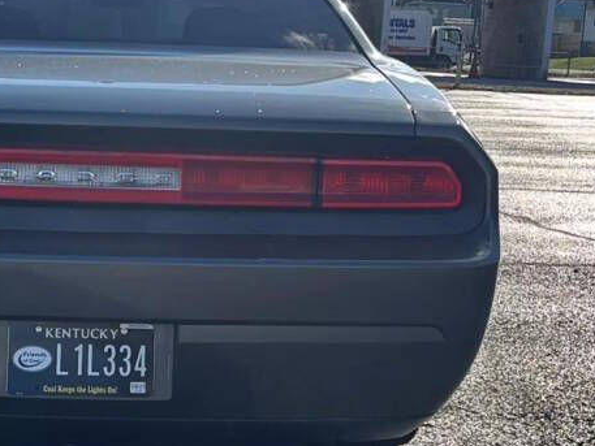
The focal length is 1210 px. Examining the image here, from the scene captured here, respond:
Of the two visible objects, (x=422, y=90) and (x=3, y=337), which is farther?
(x=422, y=90)

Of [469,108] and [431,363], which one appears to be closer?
[431,363]

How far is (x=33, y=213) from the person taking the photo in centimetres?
269

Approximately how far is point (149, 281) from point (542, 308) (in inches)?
149

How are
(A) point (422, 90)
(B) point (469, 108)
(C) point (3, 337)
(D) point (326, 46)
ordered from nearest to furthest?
(C) point (3, 337)
(A) point (422, 90)
(D) point (326, 46)
(B) point (469, 108)

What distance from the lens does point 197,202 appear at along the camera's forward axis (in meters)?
2.78

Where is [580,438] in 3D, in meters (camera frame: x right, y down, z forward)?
(0.92, 0.71, 4.21)

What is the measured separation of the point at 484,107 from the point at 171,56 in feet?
69.3

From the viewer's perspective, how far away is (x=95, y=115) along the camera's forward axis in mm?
2712

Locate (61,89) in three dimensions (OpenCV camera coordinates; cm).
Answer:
(-56, -32, 284)

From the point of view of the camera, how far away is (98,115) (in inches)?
107

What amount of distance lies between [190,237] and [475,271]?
2.18 feet

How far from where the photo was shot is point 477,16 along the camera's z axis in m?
66.9

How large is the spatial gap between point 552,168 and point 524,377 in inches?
319

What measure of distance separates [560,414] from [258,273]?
2100 mm

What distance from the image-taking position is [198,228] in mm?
2736

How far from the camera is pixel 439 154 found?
9.64 ft

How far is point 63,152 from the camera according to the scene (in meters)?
2.70

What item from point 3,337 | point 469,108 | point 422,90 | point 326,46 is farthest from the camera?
point 469,108

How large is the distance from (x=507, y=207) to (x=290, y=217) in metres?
7.05

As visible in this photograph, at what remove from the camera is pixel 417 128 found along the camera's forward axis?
291 cm

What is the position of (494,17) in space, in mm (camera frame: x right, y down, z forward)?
(6958, -7424, 45400)

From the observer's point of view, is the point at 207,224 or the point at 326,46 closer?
the point at 207,224
